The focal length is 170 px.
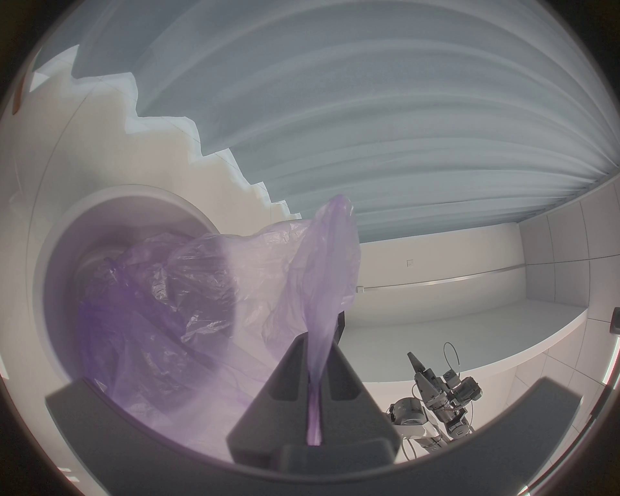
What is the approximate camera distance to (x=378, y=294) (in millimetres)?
1987

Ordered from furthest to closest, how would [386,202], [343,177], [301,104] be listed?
[386,202]
[343,177]
[301,104]

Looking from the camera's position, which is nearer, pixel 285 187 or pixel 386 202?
pixel 285 187

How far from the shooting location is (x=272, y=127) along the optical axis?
346mm

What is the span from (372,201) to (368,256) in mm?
1204

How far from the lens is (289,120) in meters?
0.335

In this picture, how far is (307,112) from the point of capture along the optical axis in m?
0.305

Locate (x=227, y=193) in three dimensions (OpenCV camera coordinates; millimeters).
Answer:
(-291, -194, 538)

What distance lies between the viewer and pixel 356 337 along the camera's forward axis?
70.68 inches

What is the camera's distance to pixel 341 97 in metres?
0.266

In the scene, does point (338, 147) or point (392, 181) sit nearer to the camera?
point (338, 147)

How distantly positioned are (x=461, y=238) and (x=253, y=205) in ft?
7.546

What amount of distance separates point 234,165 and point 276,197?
0.233m

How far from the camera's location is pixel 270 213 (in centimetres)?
80.6

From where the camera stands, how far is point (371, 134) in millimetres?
406

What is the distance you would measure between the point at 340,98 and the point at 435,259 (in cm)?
213.0

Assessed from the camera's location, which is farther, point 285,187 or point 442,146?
point 285,187

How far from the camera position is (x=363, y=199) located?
81.0 centimetres

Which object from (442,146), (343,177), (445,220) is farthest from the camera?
(445,220)

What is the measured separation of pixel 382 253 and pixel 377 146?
1656 mm

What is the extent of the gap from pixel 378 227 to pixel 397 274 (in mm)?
896

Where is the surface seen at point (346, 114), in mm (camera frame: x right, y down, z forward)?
(94, -354, 360)

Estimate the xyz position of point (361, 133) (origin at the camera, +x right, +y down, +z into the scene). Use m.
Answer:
(0.148, -0.331, 0.408)
